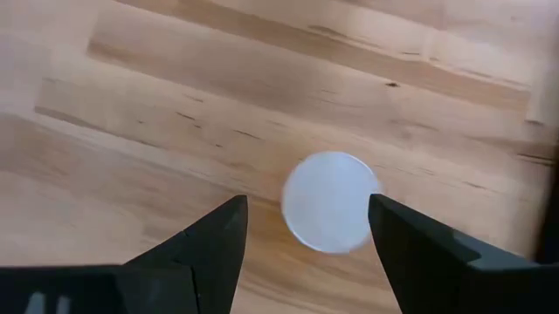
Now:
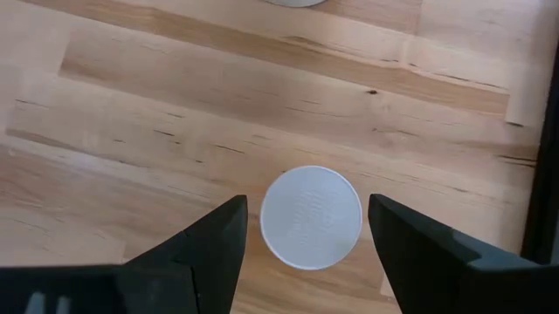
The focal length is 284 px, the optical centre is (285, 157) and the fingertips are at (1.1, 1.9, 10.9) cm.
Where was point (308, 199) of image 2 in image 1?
[329, 185]
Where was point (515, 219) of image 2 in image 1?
[528, 216]
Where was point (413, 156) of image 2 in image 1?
[430, 150]
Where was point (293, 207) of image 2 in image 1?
[316, 191]
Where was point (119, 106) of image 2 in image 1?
[142, 89]
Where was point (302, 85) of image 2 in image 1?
[323, 74]
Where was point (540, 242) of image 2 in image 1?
[551, 239]
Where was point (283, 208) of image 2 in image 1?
[306, 191]
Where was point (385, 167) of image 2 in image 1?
[401, 159]
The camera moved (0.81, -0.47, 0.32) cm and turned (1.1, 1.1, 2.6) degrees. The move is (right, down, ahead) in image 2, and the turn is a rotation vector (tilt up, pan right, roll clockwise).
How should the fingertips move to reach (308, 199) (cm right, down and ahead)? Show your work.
Match in image 1: (329, 185)
Lens distortion: small
Corrected for the turn = (329, 185) rotated by (-1.1, -1.1, -2.6) degrees = (325, 189)
Disparity in x = 325 - 308 = 17 px
Pixels from centre = 325 - 285 = 40 px
Depth = (focal length × move right - pixels from centre × move ahead) / disparity = (284 × 0.81 - 40 × 0.32) / 17 = (230.04 - 12.8) / 17 = 217.24 / 17 = 12.8 cm
Right of the camera = (x - centre x) × depth / focal length = (308 - 285) × 12.8 / 284 = 1.0 cm
Down from the camera = (y - centre y) × depth / focal length = (199 - 157) × 12.8 / 284 = 1.9 cm
Offset = (right, down, depth) - fingertips = (1.0, 1.9, 12.8) - (1.1, 1.9, 10.9) = (-0.1, 0.0, 1.9) cm
If I closed now, would that point be between the fingertips? no
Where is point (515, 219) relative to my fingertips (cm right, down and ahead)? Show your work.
Match in image 1: (528, 216)
Lens distortion: small
Corrected for the turn = (528, 216) rotated by (-1.1, -1.1, -2.6) degrees = (522, 210)
Disparity in y = 210 - 219 = -9 px, too small to triangulate
Depth by eye ≈ 18.8 cm
Right of the camera ≈ 15.4 cm
Down from the camera ≈ 4.1 cm
Offset = (right, down, depth) - fingertips = (15.4, 4.1, 18.8) - (1.1, 1.9, 10.9) = (14.3, 2.2, 7.9) cm
If I closed now, would that point be between the fingertips? no
